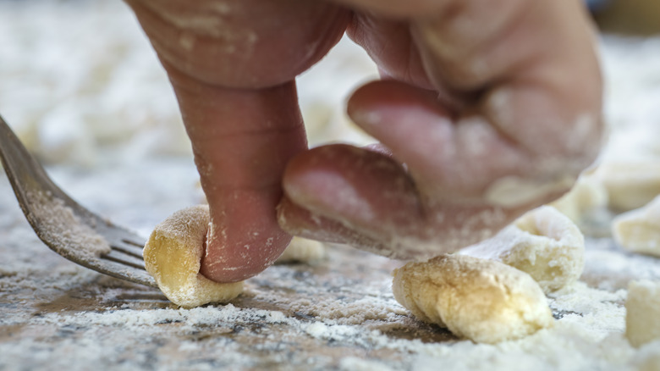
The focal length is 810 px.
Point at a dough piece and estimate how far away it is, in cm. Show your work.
Pixel: (473, 297)
Edges: (393, 280), (551, 314)
Apparent size = √((551 - 393)² + (314 - 280)²) = 162 px
True size ≈ 2.9 cm
Distance = focal length × true size / apparent size = 810 × 2.9 / 162 = 14.5 cm
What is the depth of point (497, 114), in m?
0.125
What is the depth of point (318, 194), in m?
0.134
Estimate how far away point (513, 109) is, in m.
0.124
